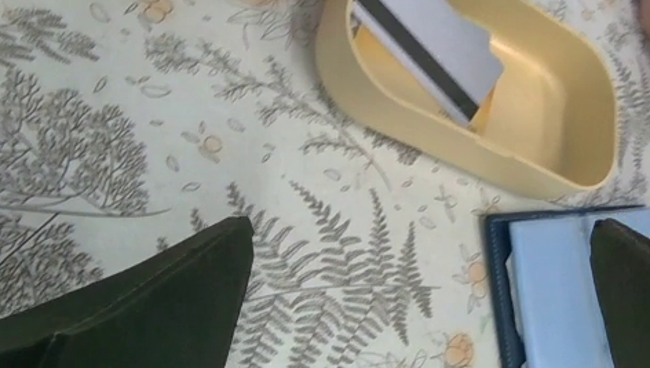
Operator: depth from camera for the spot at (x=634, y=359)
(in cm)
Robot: 11.1
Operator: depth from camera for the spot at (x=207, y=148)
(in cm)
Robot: 26.9
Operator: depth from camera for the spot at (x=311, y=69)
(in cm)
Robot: 30.0
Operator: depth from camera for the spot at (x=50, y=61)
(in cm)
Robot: 24.9
